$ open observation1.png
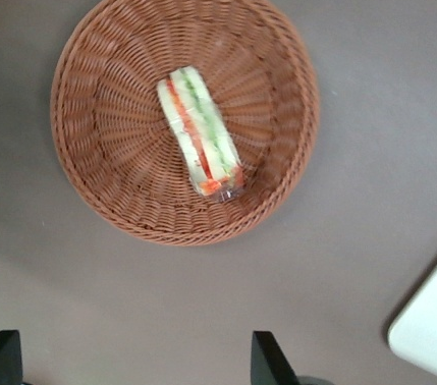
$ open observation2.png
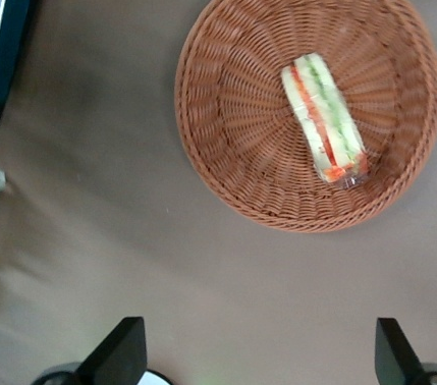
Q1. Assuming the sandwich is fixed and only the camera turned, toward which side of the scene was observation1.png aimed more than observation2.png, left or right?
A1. right

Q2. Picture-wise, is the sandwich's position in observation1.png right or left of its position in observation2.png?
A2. left

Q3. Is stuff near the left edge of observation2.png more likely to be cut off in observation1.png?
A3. yes

